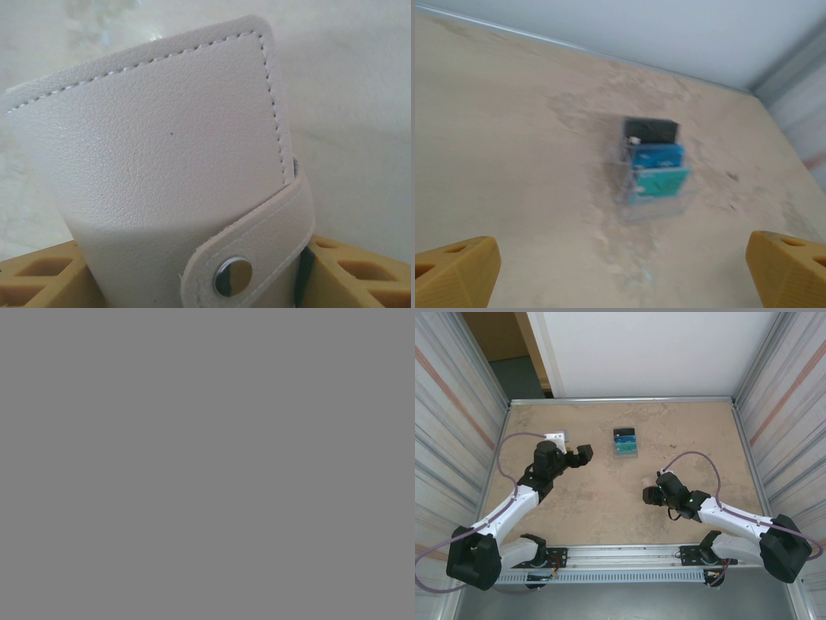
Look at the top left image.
- viewer distance to point (407, 174): 13 cm
- the metal snap located at (232, 275) distance from viewpoint: 6 cm
- distance between the metal snap located at (232, 275) and the card holder located at (167, 141): 3 cm
- more remote of the card holder located at (167, 141) and point (330, 234): point (330, 234)
- sensor-to-point (274, 173) distance: 6 cm
- measured depth of point (249, 177): 6 cm
